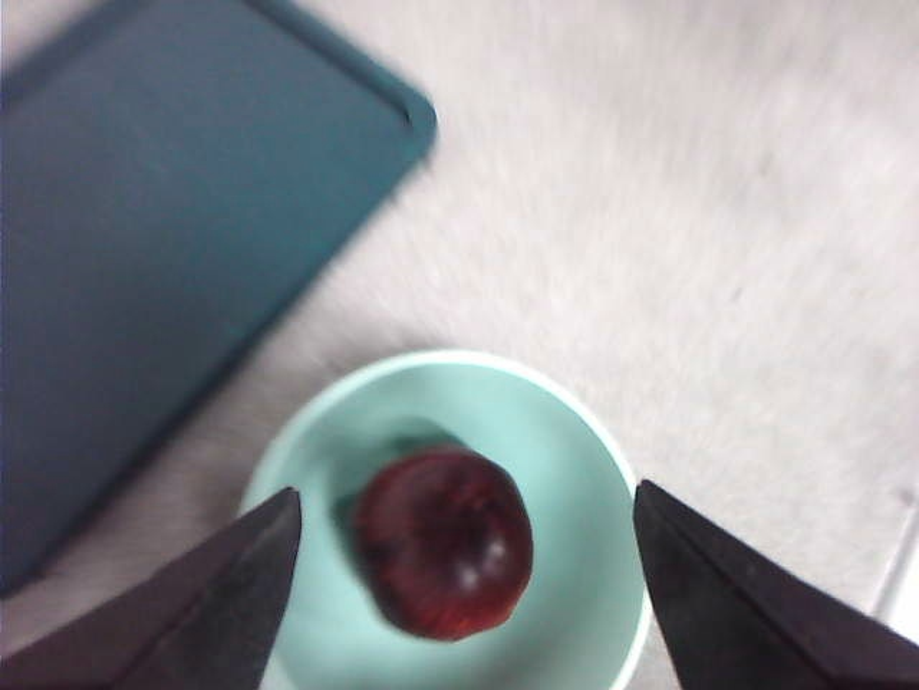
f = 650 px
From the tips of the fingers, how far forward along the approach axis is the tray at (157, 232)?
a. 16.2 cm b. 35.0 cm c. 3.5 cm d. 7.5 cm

a

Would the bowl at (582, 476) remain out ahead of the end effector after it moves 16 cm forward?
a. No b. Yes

a

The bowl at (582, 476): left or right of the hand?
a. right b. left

a

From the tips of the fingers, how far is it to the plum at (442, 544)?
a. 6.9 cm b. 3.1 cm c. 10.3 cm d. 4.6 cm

a

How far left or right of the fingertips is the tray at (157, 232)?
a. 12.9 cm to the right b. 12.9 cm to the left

b

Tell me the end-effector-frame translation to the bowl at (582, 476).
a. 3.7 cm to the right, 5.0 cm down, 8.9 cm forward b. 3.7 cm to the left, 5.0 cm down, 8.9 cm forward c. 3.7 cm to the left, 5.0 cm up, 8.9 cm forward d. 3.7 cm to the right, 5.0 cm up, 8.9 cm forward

a

